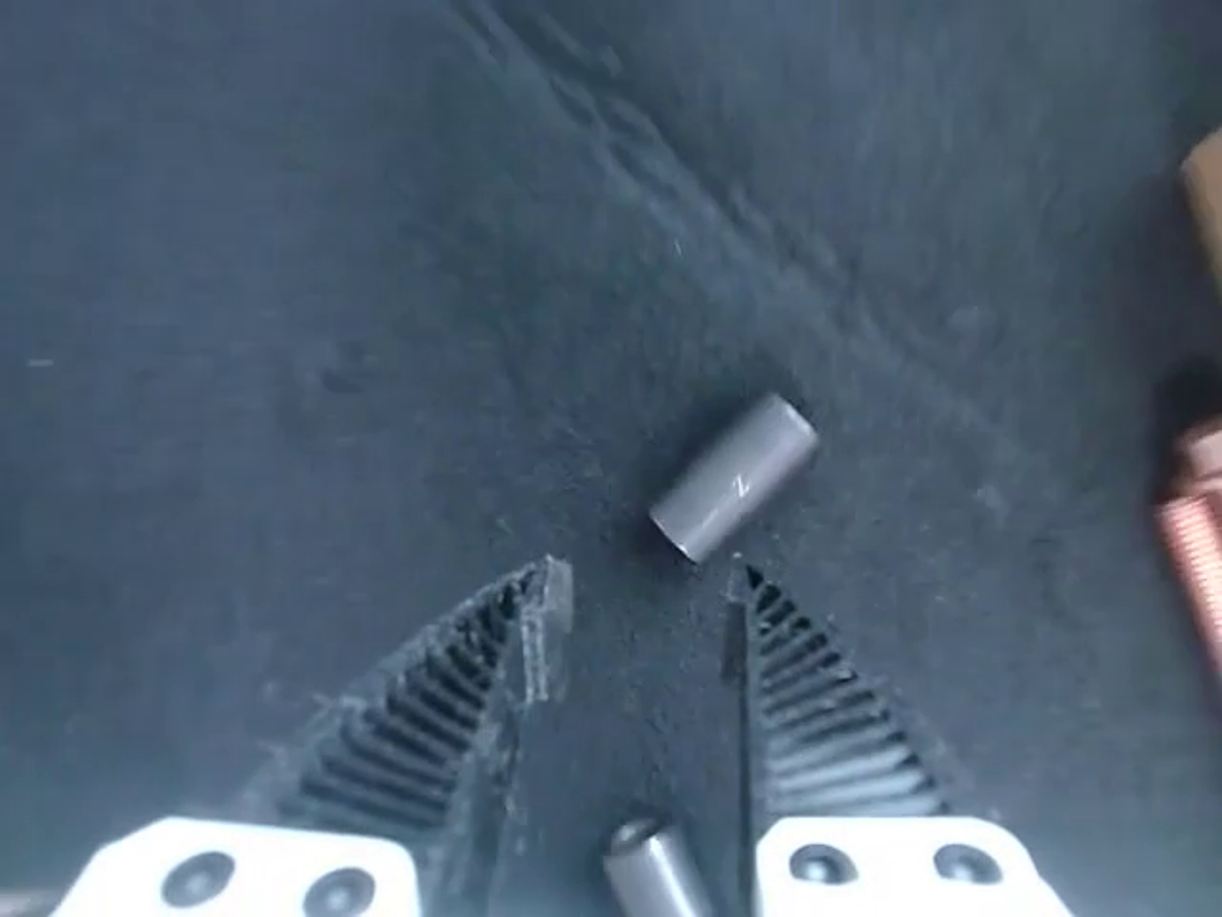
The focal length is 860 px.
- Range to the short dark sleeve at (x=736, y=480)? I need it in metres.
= 0.177
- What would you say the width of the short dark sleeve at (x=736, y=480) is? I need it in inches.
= 0.6
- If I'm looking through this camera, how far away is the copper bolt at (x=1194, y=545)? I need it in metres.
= 0.176
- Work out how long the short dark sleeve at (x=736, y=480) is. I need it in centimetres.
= 3.8
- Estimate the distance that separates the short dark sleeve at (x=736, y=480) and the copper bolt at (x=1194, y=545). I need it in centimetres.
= 9.4
